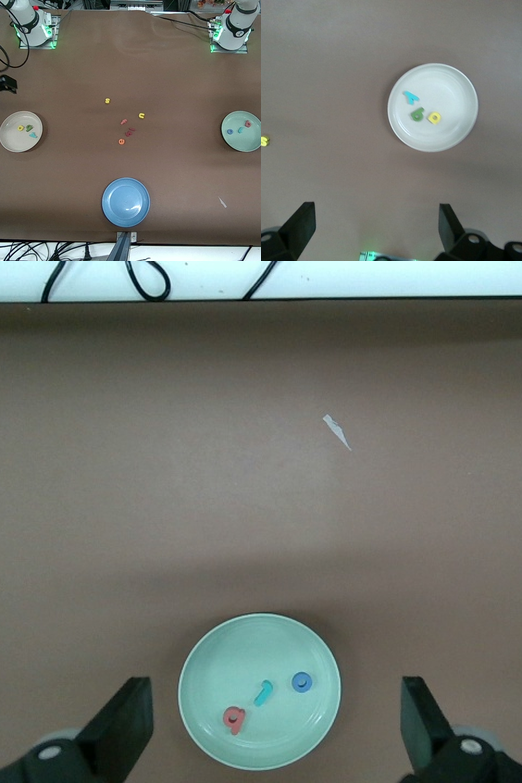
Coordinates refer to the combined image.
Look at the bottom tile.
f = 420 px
Question: distance from fingertips to the green plate at (226,654)? A rough figure will do.
Answer: The gap is 385 mm.

